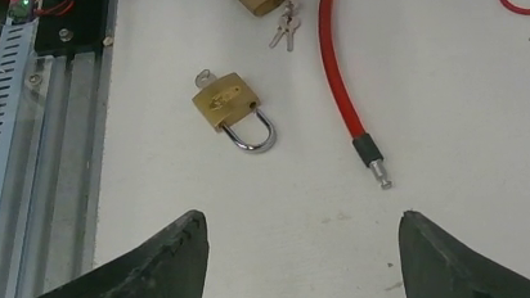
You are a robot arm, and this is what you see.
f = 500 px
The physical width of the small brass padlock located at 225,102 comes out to 4.5 centimetres.
